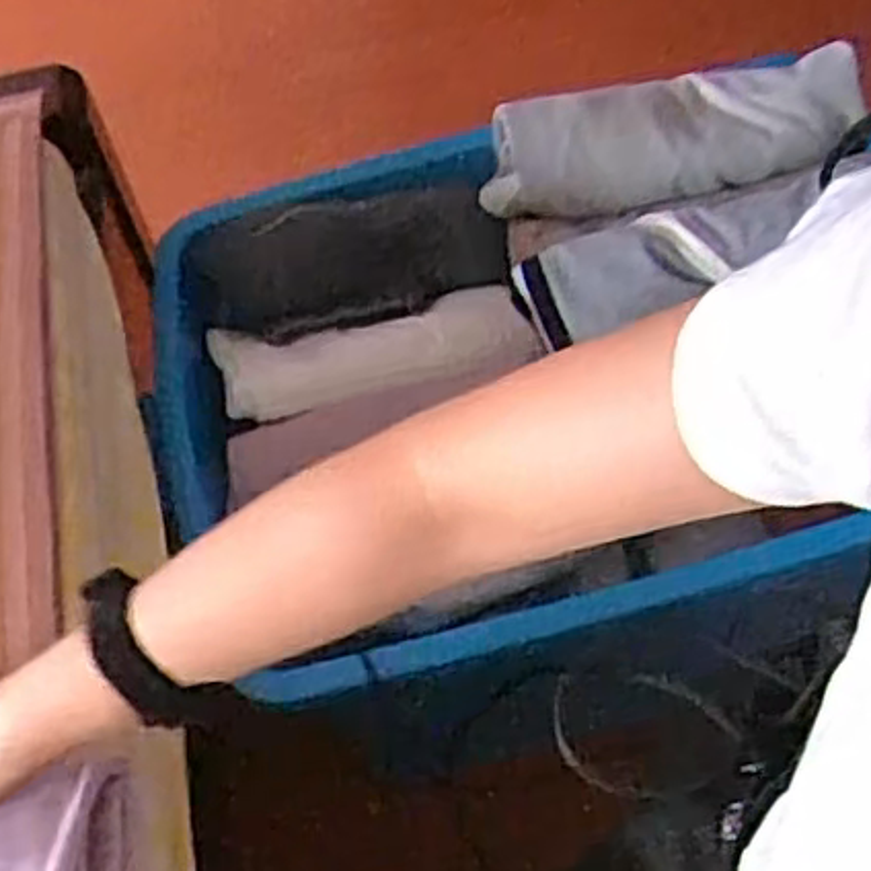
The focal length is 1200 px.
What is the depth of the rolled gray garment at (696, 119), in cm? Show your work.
Edges: (482, 187), (864, 114)
Actual size ~ 30.3 cm
Size in the image = sqrt((864 - 482)**2 + (187 - 114)**2) = 389 px
Depth = focal length * actual size / size in the image = 1200 * 30.3 / 389 = 93.5 cm
